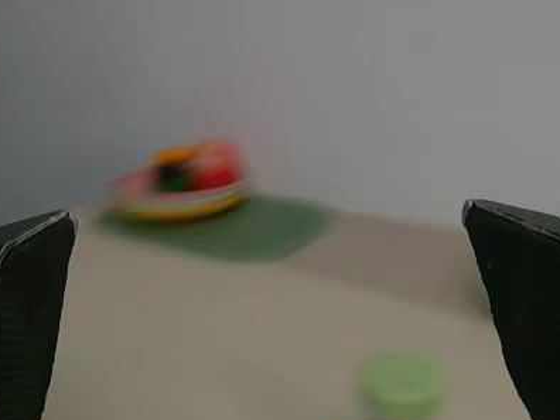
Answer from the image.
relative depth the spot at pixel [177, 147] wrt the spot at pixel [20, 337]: 84 cm
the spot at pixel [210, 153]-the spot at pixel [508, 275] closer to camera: The spot at pixel [508, 275]
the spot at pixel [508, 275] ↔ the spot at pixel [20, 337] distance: 7 cm
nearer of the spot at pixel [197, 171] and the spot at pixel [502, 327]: The spot at pixel [502, 327]
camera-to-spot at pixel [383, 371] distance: 25 cm
